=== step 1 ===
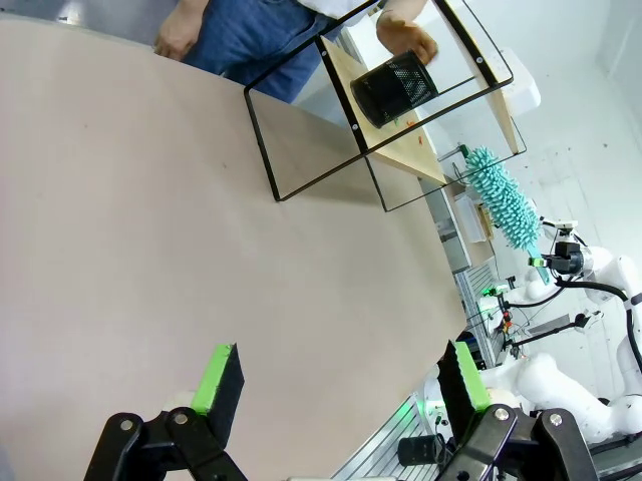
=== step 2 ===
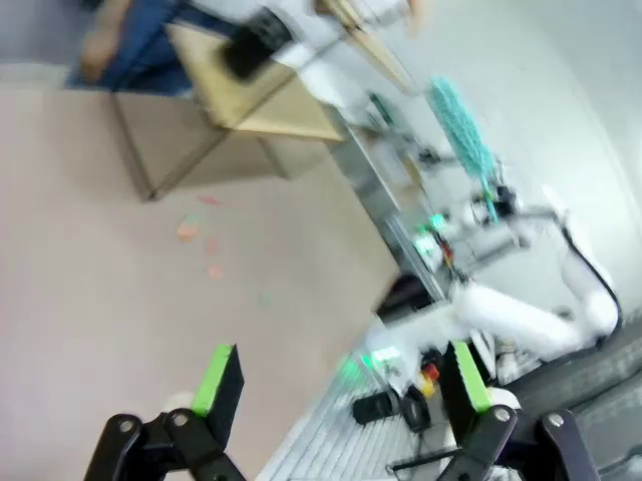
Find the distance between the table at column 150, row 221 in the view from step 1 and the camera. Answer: 0.358 metres
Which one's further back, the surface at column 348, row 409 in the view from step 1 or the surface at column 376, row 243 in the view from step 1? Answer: the surface at column 376, row 243 in the view from step 1
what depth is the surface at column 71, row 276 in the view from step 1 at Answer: 0.263 metres
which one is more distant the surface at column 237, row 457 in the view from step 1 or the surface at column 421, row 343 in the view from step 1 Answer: the surface at column 421, row 343 in the view from step 1
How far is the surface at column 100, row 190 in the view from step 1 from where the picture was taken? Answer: 0.315 metres
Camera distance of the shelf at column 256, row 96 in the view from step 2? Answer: 0.488 metres
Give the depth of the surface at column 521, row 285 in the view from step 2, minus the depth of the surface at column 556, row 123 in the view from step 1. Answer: 0.903 metres
